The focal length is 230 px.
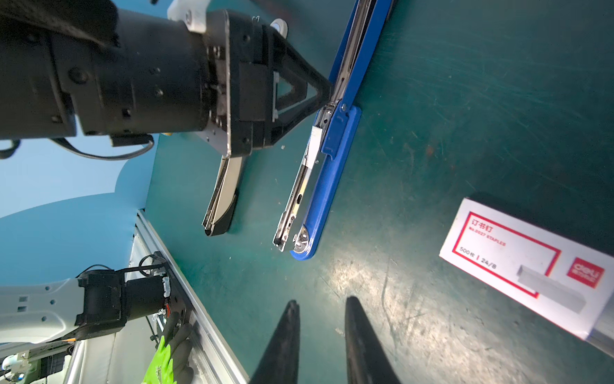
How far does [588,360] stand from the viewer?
114mm

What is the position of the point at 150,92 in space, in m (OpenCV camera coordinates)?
(-0.072, -0.043, 0.109)

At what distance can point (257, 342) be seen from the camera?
0.29 meters

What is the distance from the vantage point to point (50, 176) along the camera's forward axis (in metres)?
0.55

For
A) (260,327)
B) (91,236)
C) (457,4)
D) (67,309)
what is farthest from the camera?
(91,236)

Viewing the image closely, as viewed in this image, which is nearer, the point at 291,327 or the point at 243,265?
the point at 291,327

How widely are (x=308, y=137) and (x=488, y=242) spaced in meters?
0.18

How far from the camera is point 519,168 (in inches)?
5.23

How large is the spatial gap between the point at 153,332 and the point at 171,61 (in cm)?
57.6

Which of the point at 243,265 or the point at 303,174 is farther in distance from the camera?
the point at 243,265

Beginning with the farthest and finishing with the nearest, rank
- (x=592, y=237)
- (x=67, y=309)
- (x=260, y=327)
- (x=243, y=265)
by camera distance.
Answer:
1. (x=67, y=309)
2. (x=243, y=265)
3. (x=260, y=327)
4. (x=592, y=237)

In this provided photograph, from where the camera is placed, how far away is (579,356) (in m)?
0.12

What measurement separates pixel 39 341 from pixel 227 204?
262 mm

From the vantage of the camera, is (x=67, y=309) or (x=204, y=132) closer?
(x=204, y=132)

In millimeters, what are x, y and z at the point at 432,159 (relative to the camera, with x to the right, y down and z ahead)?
(93, -23, 166)

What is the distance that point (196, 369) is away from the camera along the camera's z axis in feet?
1.24

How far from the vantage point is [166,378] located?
0.40 m

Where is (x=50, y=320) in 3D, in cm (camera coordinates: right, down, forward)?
(-32.1, 15.0, 32.0)

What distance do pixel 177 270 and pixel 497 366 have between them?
488 millimetres

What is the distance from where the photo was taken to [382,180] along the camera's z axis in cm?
19.3

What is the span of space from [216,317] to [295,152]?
25.9 centimetres

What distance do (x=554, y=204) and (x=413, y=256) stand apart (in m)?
0.09

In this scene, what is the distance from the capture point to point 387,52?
195 mm
